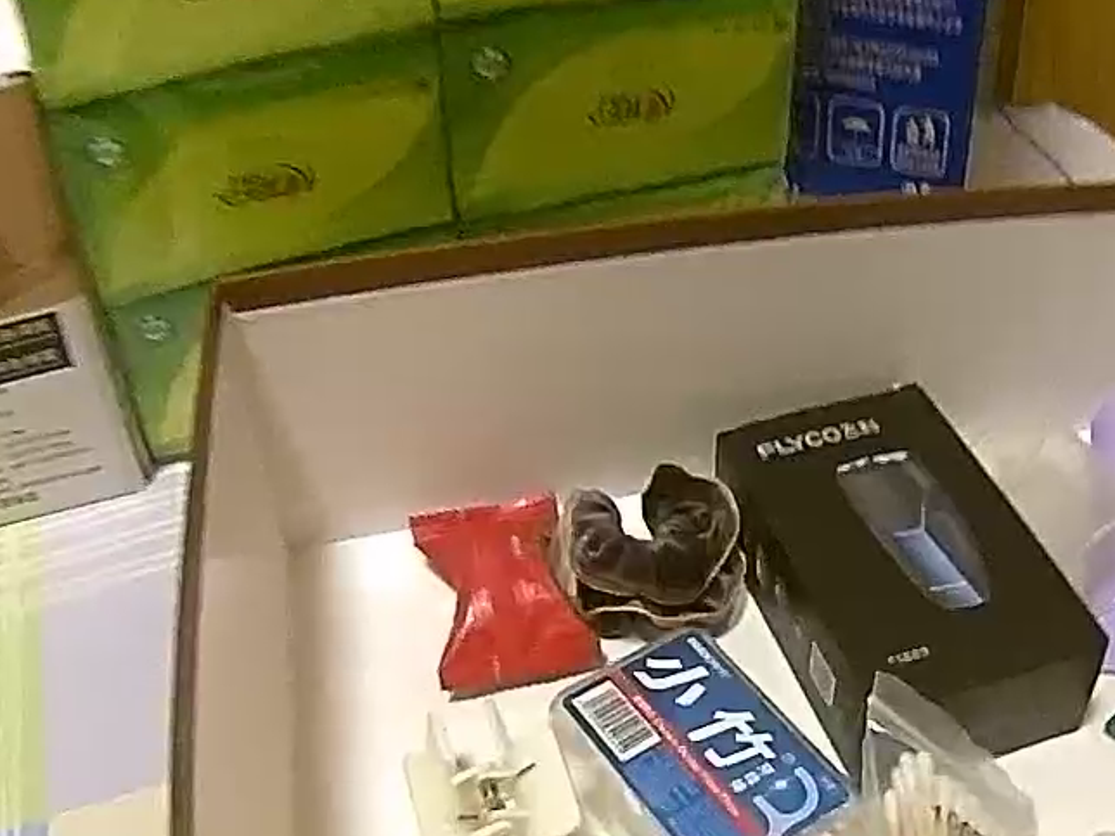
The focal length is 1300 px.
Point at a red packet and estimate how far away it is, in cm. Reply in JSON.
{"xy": [511, 630], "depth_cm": 41.1}
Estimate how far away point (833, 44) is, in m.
0.474
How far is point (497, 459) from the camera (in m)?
0.446
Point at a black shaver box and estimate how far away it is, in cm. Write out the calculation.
Position in the image: (887, 553)
Opposite edges: (778, 641), (1023, 519)
Size in the image = √((1023 - 778)² + (641 - 519)²) = 274 px
True size ≈ 8.8 cm
Depth = focal length × true size / size in the image = 1300 × 8.8 / 274 = 41.8 cm
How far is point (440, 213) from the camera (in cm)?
45.1
